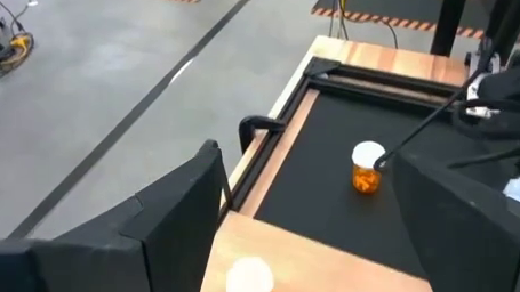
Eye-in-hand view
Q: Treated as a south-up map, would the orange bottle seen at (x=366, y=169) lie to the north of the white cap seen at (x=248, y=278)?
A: no
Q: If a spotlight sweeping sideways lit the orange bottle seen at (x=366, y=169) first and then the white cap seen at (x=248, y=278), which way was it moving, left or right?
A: left
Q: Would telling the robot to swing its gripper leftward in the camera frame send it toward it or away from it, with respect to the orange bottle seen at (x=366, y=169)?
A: away from it
